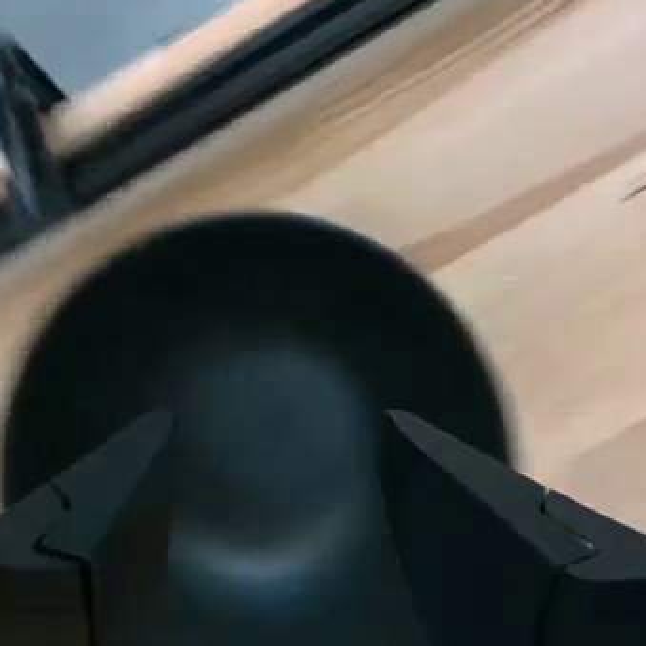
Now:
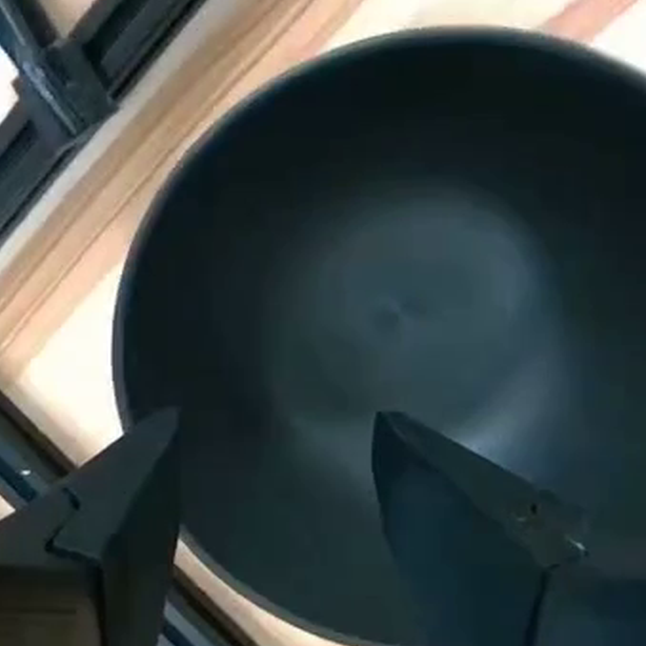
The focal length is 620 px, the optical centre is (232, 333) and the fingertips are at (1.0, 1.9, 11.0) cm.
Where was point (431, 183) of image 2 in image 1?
[298, 335]
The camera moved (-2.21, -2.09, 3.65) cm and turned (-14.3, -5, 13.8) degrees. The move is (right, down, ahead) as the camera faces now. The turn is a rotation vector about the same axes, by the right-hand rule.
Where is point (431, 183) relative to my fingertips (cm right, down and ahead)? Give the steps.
In image 1: (298, 335)
Lens distortion: small
Without the rotation = (298, 335) rotated by (14.3, 5, -13.8) degrees = (336, 154)
Disparity in x = 336 - 431 = -95 px
Pixels from centre = 336 - 232 = 104 px
Depth = (focal length · move right - pixels from centre · move ahead) / disparity = (620 · (-2.21) - 104 · 3.65) / (-95) = (-1370.2 - 379.6) / (-95) = -1749.8 / (-95) = 18.4 cm
Right of the camera = (x - centre x) · depth / focal length = (431 - 232) · 18.4 / 620 = 5.9 cm
Down from the camera = (y - centre y) · depth / focal length = (183 - 333) · 18.4 / 620 = -4.5 cm
From the fingertips = (right, down, depth) - fingertips = (5.9, -4.5, 18.4) - (1.0, 1.9, 11.0) = (4.9, -6.4, 7.4) cm
Between the fingers? no
